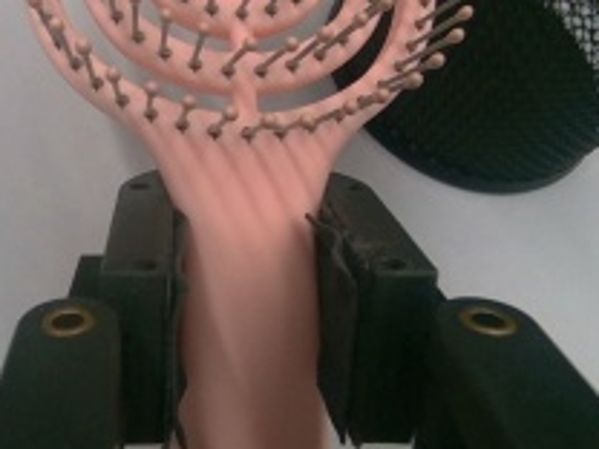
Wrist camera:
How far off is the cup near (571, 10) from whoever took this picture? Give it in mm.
134 mm
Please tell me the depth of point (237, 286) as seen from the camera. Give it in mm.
87 mm
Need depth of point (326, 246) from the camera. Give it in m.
0.087 m
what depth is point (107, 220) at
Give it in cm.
14.4 cm
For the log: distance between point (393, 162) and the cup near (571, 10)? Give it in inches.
2.4 in
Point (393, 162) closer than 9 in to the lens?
Yes
